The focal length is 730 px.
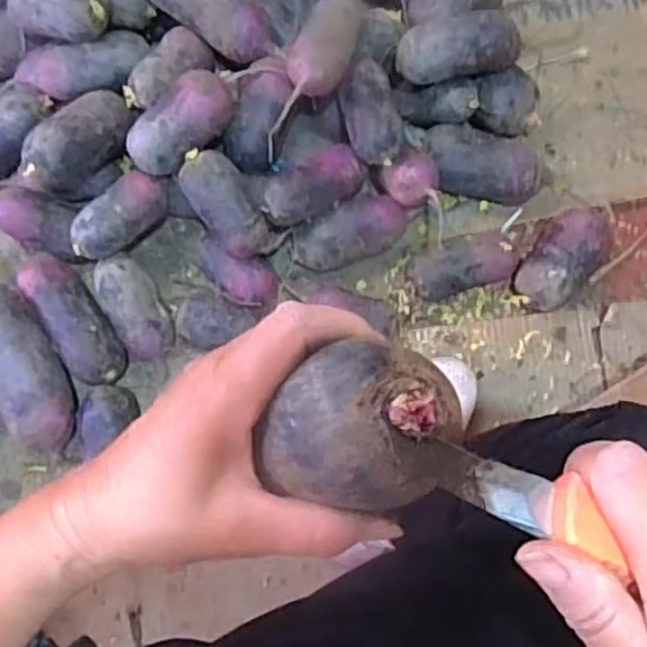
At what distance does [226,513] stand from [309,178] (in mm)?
544

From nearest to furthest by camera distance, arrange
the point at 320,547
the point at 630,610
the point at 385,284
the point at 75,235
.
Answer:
the point at 630,610 → the point at 320,547 → the point at 75,235 → the point at 385,284

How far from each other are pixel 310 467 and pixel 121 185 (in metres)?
0.570

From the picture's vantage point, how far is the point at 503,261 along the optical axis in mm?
820

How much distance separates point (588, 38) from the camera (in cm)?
91.5

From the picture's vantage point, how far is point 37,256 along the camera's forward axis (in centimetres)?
79.2

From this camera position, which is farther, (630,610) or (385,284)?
(385,284)

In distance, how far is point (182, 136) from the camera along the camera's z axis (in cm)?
73.0

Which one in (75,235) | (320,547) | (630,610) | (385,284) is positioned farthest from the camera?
(385,284)

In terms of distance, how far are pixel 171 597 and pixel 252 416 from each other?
1.873 feet

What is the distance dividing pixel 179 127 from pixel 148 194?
0.258ft

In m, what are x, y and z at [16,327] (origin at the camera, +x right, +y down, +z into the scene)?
(-0.312, 0.002, 0.733)

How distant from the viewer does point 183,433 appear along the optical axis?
26.1cm

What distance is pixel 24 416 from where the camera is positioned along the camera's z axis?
71.7 centimetres

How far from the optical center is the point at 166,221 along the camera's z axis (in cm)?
84.3

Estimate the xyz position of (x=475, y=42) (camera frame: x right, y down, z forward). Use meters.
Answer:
(0.159, -0.296, 0.757)

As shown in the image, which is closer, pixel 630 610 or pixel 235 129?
pixel 630 610

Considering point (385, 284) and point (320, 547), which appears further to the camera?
point (385, 284)

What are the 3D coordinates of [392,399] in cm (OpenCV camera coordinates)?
(2.3, 2.4, 24.0)

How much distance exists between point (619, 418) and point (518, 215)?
1.613 ft

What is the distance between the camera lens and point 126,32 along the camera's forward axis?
0.778 meters

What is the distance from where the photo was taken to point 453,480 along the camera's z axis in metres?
0.237

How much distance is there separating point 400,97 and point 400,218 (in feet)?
0.497
